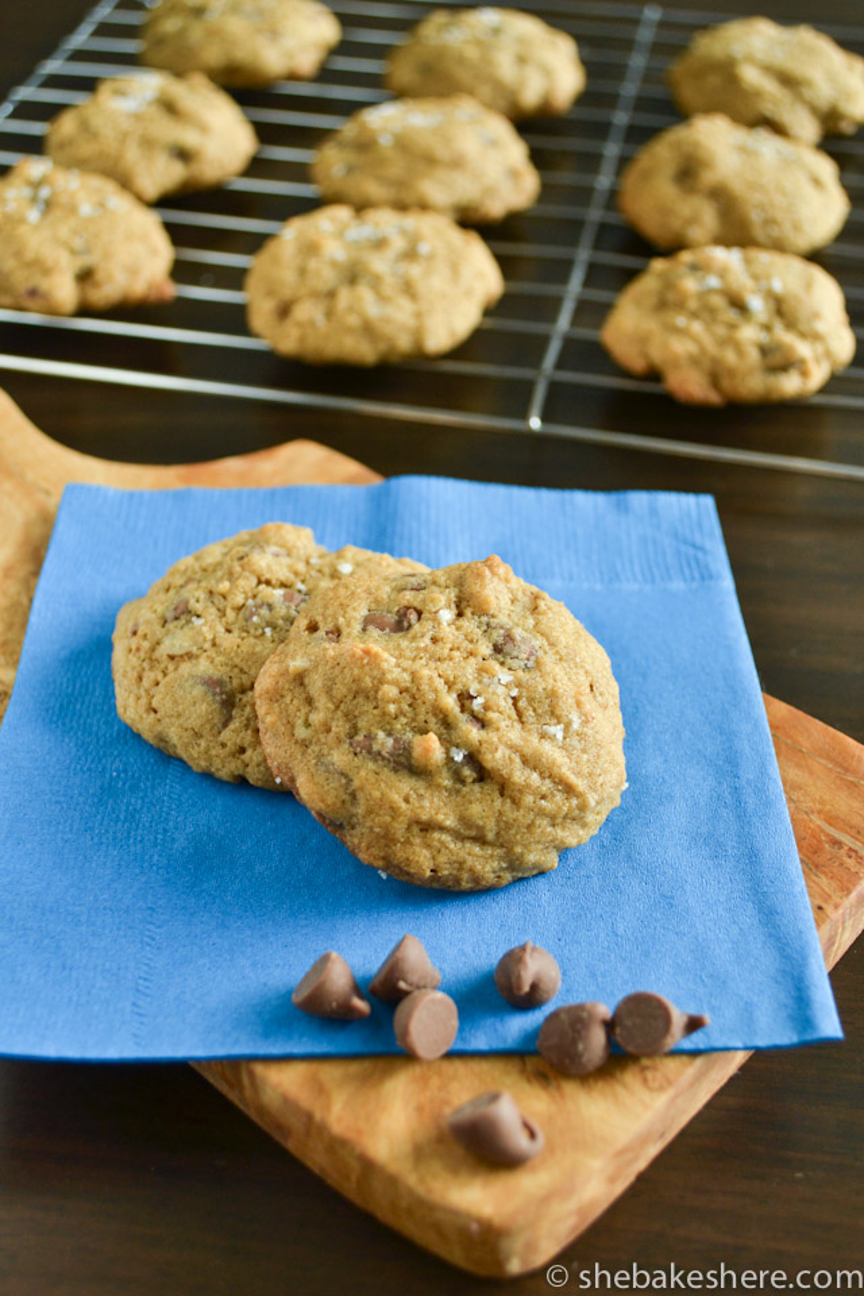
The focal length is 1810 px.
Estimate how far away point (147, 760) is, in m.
0.317
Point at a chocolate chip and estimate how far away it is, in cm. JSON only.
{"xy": [652, 1023], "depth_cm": 26.8}
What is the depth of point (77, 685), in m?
0.332
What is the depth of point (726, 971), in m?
0.284
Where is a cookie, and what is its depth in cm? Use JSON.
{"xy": [444, 724], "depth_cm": 29.5}
